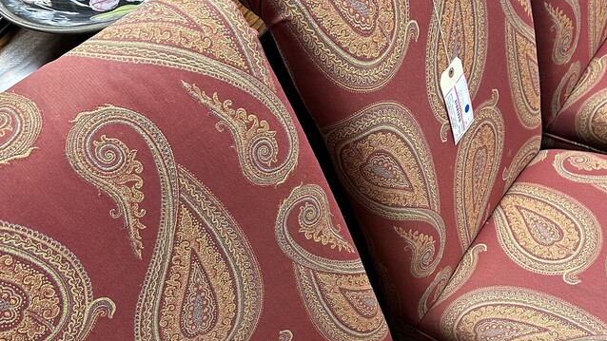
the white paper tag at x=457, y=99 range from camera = 5 feet
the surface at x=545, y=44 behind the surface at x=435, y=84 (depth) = 1 foot
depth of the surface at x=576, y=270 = 5 feet
